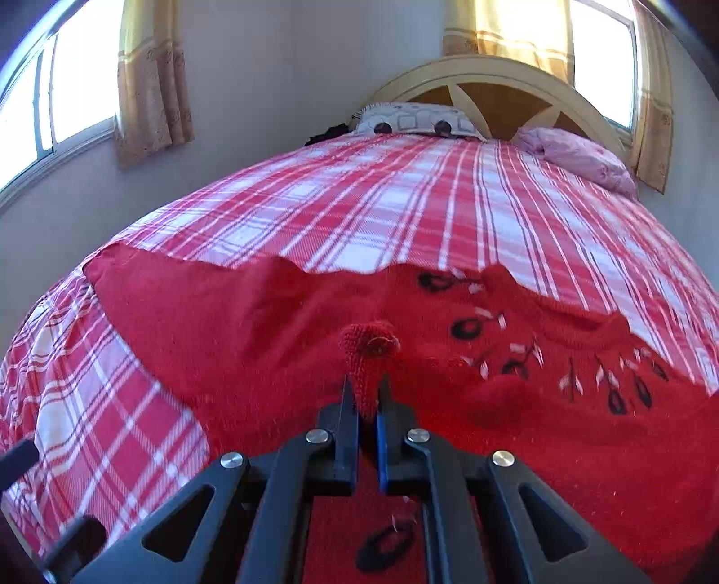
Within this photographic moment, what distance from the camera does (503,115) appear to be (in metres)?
1.10

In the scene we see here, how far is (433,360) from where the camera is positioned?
15.6cm

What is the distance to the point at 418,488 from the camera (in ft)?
0.20

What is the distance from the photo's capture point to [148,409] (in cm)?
14.0

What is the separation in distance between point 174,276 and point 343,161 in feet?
1.71

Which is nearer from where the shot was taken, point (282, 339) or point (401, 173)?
point (282, 339)

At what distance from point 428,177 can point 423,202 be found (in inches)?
6.39

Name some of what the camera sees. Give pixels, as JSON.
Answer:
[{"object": "curved headboard", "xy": [494, 86]}]

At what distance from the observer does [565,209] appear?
0.42m

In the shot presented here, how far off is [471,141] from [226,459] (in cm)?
132.7

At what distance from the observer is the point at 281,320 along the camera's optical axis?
194 millimetres

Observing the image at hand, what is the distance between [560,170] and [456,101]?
2.652ft

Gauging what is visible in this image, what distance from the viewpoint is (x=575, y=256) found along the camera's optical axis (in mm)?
284

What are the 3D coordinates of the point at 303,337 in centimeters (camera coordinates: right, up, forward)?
(-3.9, -1.9, 18.4)

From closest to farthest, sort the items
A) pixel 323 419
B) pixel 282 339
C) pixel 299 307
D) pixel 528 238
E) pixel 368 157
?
pixel 323 419
pixel 282 339
pixel 299 307
pixel 528 238
pixel 368 157

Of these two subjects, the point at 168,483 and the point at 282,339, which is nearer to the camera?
the point at 168,483

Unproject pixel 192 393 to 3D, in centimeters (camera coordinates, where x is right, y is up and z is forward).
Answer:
(-10.9, -5.4, 14.8)

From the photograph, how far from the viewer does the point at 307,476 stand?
0.06 m
